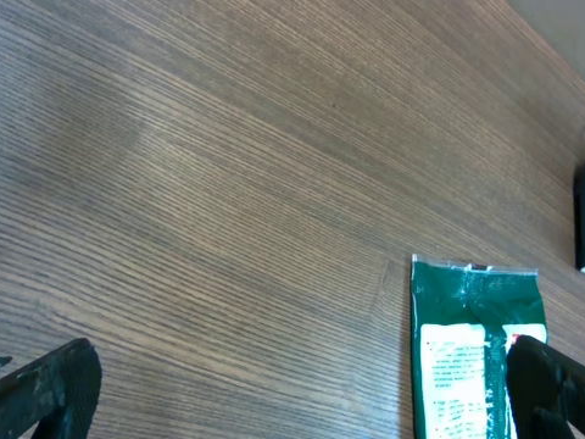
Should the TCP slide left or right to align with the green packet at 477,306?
The answer is right.

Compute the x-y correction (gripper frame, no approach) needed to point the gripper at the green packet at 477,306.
The gripper should go 122 mm to the right and 106 mm down.

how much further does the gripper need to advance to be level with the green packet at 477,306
The green packet at 477,306 is 154 mm ahead.

